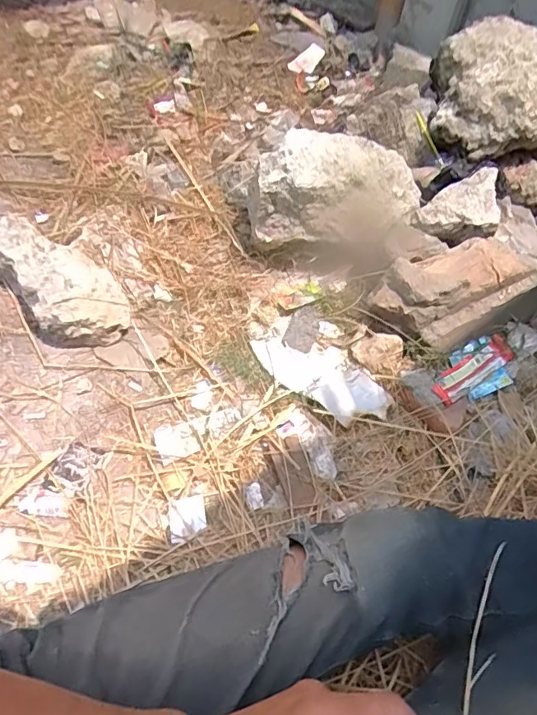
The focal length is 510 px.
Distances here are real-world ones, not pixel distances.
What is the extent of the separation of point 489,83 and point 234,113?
0.64m

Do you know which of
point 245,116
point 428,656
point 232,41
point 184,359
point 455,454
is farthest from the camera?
point 232,41

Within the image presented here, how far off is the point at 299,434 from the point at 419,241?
0.44m

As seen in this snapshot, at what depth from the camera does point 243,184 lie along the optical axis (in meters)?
1.17

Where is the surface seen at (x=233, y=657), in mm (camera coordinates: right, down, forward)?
(-29, 258, 433)

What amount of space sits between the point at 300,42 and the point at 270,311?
3.425 ft

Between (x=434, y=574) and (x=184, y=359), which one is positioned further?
(x=184, y=359)

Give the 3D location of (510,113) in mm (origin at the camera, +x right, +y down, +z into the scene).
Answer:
(515, -518, 1081)

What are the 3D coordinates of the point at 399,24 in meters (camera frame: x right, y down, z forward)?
(0.399, -1.005, 1.578)

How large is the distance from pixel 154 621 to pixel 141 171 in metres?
1.06

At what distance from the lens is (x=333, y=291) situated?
1.09 meters

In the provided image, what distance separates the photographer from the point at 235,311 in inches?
41.40

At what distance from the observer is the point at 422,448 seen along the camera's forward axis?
0.88 m

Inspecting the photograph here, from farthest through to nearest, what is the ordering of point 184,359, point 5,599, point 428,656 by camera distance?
point 184,359 → point 5,599 → point 428,656

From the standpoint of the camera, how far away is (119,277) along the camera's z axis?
107.4cm

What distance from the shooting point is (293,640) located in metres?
0.45

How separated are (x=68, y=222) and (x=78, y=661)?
95.0cm

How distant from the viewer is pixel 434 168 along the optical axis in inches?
46.47

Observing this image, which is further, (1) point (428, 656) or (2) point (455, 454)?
(2) point (455, 454)

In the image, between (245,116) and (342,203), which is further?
(245,116)

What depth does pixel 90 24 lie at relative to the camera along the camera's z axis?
5.262ft

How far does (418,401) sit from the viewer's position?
0.90 m

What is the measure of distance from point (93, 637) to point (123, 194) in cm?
98.7
